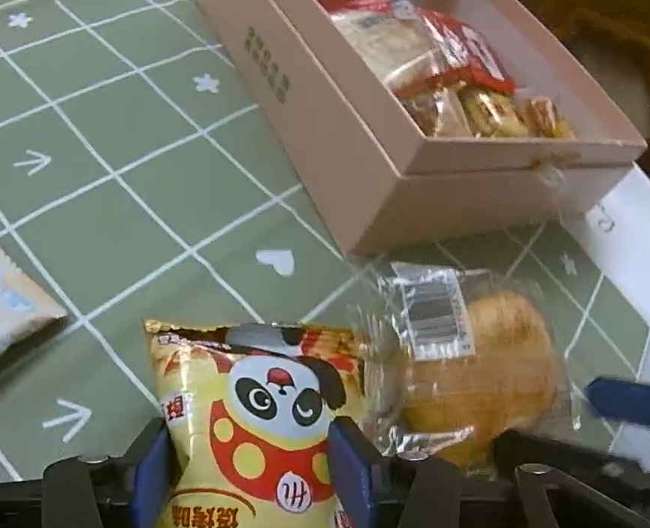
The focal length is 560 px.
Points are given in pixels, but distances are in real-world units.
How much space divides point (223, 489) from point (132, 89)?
198 millimetres

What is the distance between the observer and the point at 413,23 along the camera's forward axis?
0.326 m

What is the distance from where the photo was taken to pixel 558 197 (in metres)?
0.289

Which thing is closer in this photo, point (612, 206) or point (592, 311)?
point (592, 311)

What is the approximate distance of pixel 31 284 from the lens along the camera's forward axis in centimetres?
17.0

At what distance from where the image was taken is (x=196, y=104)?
25.8 centimetres

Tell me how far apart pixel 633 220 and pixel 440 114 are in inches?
8.09

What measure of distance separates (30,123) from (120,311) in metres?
0.101

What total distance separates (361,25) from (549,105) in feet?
0.445

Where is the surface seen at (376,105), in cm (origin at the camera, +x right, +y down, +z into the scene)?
(2.0, -5.9, 20.4)

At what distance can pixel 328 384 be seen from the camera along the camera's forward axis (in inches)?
5.89

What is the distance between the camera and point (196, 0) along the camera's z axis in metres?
0.311

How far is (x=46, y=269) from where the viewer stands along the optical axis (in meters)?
0.182

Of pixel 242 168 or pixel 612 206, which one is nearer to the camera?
pixel 242 168

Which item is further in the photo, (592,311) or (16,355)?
(592,311)

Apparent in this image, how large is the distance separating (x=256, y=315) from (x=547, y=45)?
275 mm

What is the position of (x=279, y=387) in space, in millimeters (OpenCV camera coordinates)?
(-11, 32, 143)

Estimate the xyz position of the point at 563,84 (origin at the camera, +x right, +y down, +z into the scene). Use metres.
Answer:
(0.158, -0.117, 0.332)

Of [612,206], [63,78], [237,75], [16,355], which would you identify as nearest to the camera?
[16,355]

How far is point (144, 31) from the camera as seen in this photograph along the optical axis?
0.279 meters

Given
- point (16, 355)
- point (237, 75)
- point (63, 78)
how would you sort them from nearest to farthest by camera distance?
point (16, 355)
point (63, 78)
point (237, 75)

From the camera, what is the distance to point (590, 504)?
7.9 cm

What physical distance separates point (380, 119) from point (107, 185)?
0.360 ft
